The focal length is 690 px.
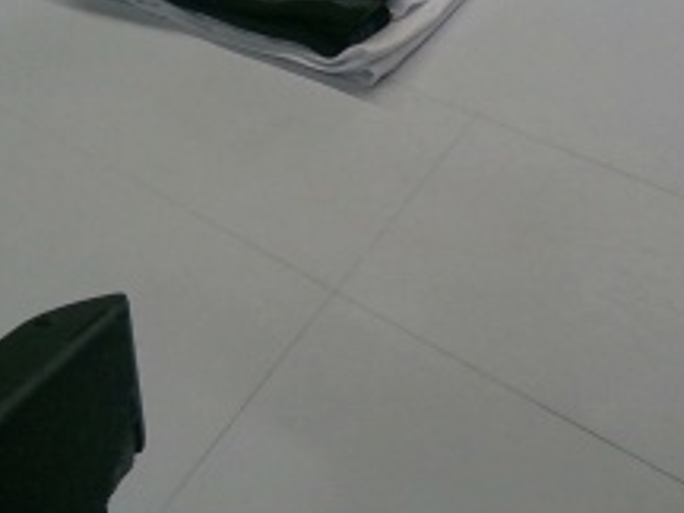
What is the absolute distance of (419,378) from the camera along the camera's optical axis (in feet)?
0.685

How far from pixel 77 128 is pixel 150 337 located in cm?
11.0

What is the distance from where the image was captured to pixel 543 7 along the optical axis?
29.1cm

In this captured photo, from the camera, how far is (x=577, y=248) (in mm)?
223

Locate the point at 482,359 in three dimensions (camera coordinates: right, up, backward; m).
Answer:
(0.044, -0.032, -0.208)

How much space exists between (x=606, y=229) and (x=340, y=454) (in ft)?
0.377

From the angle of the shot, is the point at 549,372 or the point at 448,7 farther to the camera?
the point at 448,7

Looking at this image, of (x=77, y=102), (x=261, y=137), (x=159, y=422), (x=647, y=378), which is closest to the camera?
(x=647, y=378)

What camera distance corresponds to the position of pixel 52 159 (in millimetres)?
288

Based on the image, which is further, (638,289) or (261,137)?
(261,137)

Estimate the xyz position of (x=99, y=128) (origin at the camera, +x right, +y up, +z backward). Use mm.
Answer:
(-98, 52, -293)

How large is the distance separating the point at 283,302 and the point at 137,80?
135 mm

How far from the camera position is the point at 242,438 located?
8.22 inches

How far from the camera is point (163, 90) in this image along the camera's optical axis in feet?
0.985

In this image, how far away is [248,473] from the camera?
0.202 m

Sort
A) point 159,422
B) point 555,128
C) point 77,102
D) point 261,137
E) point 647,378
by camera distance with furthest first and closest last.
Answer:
point 77,102, point 261,137, point 555,128, point 159,422, point 647,378

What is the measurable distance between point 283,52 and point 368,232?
98 mm

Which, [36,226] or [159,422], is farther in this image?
[36,226]

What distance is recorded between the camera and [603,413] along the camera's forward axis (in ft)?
0.629

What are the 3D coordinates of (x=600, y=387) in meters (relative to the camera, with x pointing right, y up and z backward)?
(0.077, -0.039, -0.196)

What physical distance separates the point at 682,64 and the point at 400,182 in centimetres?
12.2

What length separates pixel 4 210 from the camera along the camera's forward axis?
0.277 metres

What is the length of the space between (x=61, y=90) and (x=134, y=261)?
104mm
